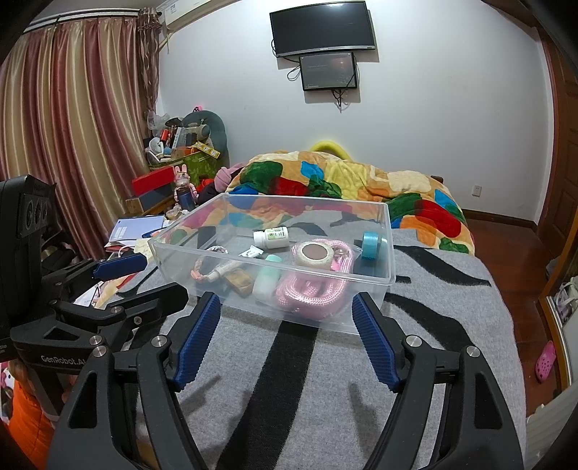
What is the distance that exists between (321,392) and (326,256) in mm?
126

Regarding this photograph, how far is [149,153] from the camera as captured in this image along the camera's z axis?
1648 millimetres

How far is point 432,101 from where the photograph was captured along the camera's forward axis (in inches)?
43.53

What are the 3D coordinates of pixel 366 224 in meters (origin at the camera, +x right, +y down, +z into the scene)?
(0.112, -0.021, 0.290)

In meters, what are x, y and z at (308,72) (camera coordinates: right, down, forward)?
(0.173, -1.194, 1.257)

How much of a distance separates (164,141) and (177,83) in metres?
0.63

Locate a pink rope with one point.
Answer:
(311,293)

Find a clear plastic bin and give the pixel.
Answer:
(388, 231)

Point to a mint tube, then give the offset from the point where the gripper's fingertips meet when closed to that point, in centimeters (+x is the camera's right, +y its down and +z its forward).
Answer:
[266, 280], offset (-1.6, -0.2, 5.8)

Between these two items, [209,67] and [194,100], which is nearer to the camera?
[209,67]

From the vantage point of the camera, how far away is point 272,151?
1.78 metres

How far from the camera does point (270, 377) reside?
0.518 ft

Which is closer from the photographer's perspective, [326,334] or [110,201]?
[326,334]

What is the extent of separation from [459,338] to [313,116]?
171.1cm

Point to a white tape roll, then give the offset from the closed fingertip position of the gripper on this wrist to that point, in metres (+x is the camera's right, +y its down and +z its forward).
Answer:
(313,254), offset (0.029, -0.022, 0.098)

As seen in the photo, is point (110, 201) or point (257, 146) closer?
point (110, 201)

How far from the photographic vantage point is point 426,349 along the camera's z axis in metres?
0.06

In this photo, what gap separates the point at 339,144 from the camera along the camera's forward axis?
5.164 feet

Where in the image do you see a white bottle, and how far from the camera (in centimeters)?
[272, 237], 31.3 centimeters

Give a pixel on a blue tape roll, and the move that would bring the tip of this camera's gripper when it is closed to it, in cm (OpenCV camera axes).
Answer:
[372,245], offset (10.9, -3.0, 13.3)

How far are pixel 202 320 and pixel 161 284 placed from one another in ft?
0.77

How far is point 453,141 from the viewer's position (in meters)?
1.20

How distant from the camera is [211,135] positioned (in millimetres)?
1693
